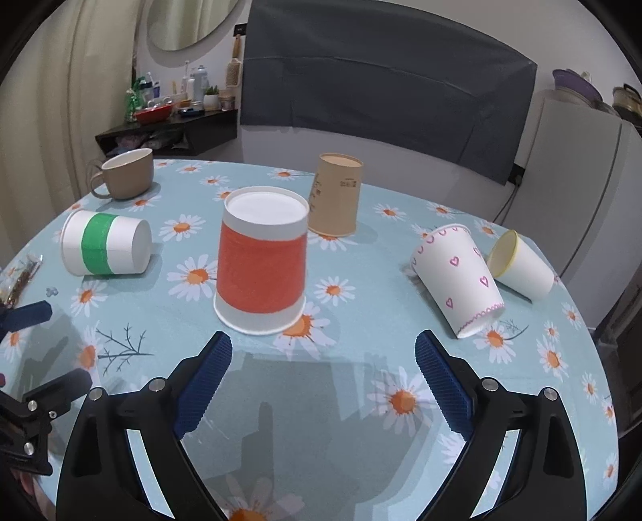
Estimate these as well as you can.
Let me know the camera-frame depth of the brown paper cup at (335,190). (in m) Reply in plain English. Seen from the camera, the brown paper cup at (335,190) lies at a depth of 0.263 metres.
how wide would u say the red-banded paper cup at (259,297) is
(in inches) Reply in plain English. The red-banded paper cup at (259,297) has a width of 2.3 inches.
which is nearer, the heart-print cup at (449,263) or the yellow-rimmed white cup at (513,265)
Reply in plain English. The heart-print cup at (449,263) and the yellow-rimmed white cup at (513,265) differ in depth, and the closer of them is the heart-print cup.
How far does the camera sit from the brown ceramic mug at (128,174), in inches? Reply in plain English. The brown ceramic mug at (128,174) sits 11.2 inches from the camera.
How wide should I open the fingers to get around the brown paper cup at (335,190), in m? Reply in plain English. Measured across, the brown paper cup at (335,190) comes to 0.056 metres.
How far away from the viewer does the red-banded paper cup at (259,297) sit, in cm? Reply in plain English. The red-banded paper cup at (259,297) appears at a camera distance of 15.9 centimetres.
